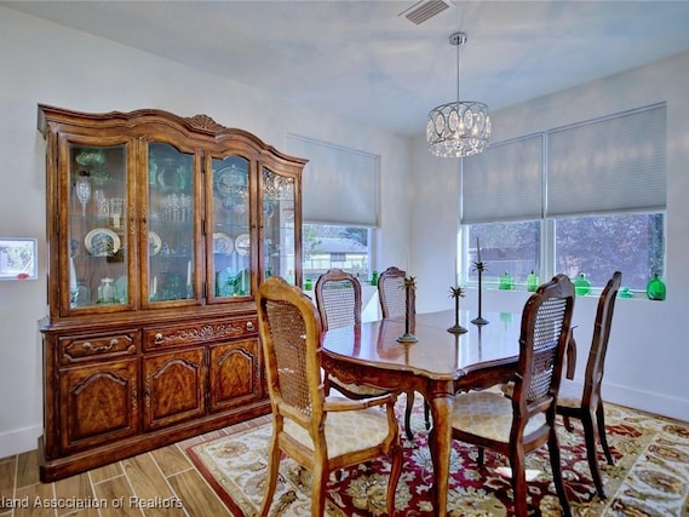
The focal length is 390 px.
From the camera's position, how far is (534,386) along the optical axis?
1.73 metres

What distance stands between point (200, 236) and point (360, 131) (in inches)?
93.9

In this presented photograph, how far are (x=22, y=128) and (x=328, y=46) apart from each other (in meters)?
2.07

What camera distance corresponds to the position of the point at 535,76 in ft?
10.7

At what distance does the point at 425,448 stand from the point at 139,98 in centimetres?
319

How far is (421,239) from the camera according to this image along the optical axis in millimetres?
4791

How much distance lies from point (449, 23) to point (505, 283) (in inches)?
99.1

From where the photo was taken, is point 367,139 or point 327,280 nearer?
point 327,280

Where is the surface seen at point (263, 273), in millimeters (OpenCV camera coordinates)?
(-655, 117, 3143)

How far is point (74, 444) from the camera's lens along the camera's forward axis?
2.25 meters

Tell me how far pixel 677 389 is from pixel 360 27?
11.5 feet

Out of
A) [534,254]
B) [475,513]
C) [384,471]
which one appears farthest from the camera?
[534,254]

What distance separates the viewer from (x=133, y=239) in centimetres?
252

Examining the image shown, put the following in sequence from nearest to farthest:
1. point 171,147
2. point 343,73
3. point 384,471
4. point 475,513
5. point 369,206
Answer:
point 475,513 < point 384,471 < point 171,147 < point 343,73 < point 369,206

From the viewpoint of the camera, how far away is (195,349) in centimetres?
269

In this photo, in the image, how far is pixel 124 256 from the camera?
2.53 metres

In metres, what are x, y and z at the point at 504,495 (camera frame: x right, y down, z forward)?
(0.82, 1.22, 1.98)

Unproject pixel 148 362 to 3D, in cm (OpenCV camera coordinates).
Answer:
(-125, 67, 249)

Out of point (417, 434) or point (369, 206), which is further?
point (369, 206)

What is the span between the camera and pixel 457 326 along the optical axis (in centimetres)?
228

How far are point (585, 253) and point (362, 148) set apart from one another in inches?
98.6

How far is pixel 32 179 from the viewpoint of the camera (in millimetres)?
2504

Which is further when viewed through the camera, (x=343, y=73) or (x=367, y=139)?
(x=367, y=139)
